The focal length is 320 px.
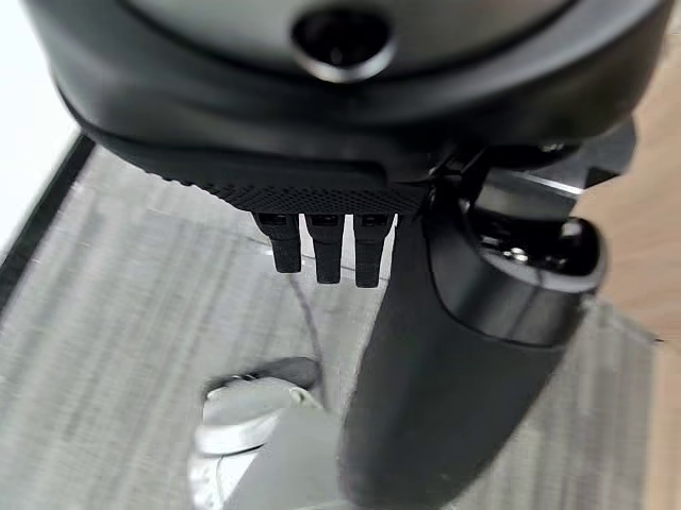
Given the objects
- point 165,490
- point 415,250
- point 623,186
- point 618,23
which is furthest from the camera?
point 165,490

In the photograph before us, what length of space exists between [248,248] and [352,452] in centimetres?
52.4

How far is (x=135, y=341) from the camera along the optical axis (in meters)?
0.524

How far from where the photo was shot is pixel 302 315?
562 mm

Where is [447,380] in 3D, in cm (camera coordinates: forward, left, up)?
(6.5, -1.9, -2.3)

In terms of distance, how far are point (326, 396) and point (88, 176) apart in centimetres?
56.2

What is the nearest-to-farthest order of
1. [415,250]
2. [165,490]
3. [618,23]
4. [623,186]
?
1. [618,23]
2. [415,250]
3. [623,186]
4. [165,490]

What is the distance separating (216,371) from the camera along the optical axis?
528 millimetres

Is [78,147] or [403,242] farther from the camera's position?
[78,147]

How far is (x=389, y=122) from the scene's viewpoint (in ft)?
0.155

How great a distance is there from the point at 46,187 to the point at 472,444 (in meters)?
0.744

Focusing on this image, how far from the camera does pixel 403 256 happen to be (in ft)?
0.229

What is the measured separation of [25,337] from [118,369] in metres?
0.157

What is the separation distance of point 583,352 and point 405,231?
0.724 metres

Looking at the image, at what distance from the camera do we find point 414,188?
63mm

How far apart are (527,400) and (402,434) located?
0.029 m

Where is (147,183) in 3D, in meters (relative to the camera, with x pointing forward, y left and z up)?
(0.575, 0.369, 0.149)

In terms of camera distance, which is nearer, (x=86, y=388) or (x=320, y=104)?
(x=320, y=104)

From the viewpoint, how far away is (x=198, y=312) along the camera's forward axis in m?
0.543

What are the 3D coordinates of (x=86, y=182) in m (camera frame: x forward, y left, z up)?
(0.564, 0.468, 0.149)

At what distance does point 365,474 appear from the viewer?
0.091 m

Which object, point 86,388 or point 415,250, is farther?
point 86,388

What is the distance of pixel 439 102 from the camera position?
1.76 inches
